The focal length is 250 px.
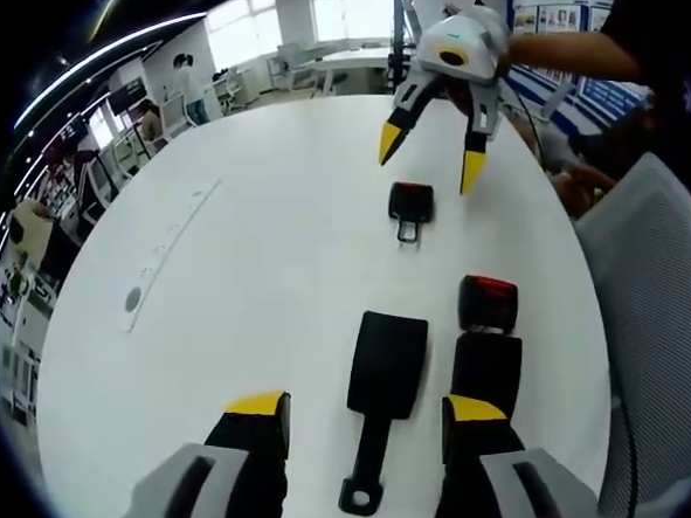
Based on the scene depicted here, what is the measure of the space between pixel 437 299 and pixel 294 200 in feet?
0.70

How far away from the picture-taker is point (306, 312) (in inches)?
8.40

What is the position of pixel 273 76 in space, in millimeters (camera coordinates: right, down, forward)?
(-1371, -3349, 3484)

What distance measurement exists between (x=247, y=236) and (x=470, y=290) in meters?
0.25

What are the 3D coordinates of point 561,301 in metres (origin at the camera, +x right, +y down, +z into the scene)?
(0.224, 0.040, 0.181)

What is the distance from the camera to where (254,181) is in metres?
0.35

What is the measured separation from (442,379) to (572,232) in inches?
10.96

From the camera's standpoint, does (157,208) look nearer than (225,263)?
No

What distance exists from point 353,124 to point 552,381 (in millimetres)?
511

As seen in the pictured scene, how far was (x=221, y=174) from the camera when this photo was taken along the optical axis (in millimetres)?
394

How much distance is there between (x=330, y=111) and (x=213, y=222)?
0.38m

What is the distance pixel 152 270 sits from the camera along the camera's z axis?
0.28 metres

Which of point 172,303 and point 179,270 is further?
point 179,270

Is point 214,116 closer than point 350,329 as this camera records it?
No

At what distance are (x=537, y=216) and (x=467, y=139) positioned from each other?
0.491 feet

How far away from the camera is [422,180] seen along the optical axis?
1.003ft

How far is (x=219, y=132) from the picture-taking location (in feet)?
1.85

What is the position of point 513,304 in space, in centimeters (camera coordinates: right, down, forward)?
(13.5, 3.5, 16.3)

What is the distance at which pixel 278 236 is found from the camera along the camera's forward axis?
0.897 ft

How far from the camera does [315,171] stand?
1.131 feet

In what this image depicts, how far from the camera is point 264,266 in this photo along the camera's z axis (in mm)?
251

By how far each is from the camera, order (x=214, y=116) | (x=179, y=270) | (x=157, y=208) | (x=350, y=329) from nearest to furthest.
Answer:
(x=350, y=329)
(x=179, y=270)
(x=157, y=208)
(x=214, y=116)

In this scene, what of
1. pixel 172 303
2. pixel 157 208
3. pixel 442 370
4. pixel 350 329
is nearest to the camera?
pixel 442 370
